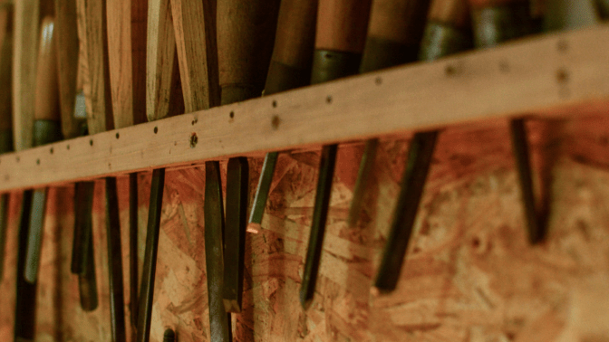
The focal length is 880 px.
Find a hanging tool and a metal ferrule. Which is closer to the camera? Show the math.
Hanging tool: pixel (126, 96), depth ≈ 55.8 cm
Metal ferrule: pixel (501, 23), depth ≈ 37.7 cm
Depths: 37.7 < 55.8
Closer: metal ferrule
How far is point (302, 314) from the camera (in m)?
0.495
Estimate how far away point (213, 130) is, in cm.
47.5
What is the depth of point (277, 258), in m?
0.507
